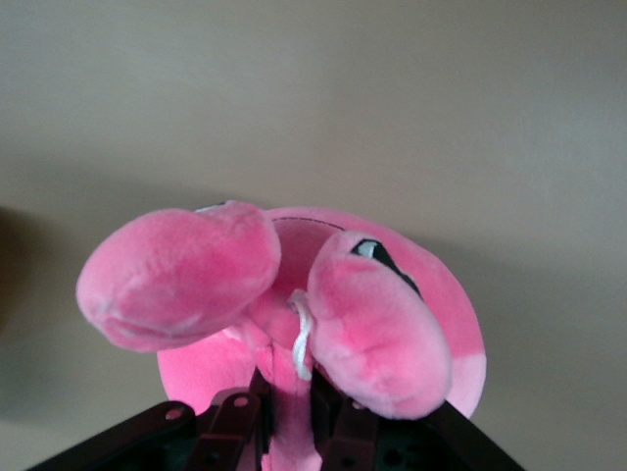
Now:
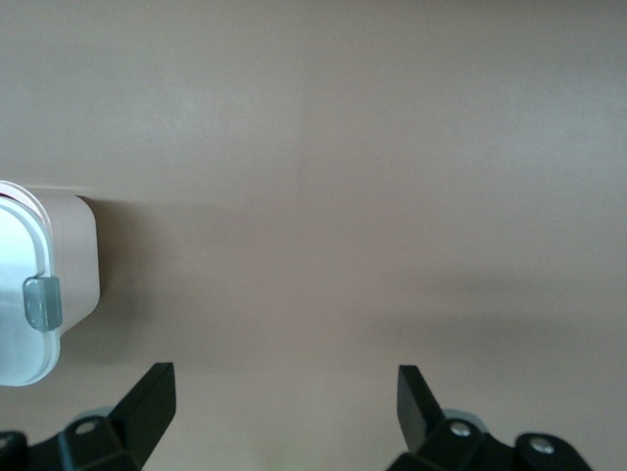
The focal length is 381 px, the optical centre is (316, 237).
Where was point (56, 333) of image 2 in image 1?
out of view
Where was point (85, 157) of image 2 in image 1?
out of view
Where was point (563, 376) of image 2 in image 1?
out of view
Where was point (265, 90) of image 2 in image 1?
[269, 76]
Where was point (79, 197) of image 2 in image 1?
out of view
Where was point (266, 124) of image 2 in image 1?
[264, 131]
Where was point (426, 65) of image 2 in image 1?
[541, 79]
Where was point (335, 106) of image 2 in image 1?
[379, 122]
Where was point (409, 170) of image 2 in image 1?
[475, 241]
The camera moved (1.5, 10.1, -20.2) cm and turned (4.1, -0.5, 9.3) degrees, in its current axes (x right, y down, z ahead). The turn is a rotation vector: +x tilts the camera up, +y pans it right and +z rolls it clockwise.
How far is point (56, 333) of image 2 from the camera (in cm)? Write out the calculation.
In image 1: out of view, so can't triangulate
Estimated depth ≈ 45.7 cm
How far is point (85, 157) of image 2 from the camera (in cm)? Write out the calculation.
In image 1: out of view, so can't triangulate
Estimated depth ≈ 56.3 cm
